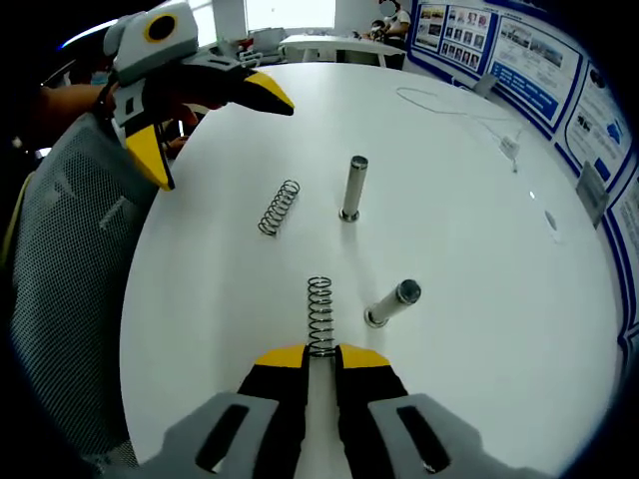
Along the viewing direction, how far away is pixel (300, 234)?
16.7 centimeters
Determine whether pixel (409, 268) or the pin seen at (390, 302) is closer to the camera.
The pin seen at (390, 302)
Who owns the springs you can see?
I can't tell from the photo.
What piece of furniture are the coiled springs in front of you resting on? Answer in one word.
Table
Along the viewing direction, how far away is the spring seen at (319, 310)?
13.7 centimeters
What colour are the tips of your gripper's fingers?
Yellow
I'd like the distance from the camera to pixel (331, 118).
26.8 centimeters
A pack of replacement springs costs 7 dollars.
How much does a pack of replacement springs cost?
A pack of replacement springs costs 7 dollars.
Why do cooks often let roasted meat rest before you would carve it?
Resting helps the meat hold on to its juices when it is cut.
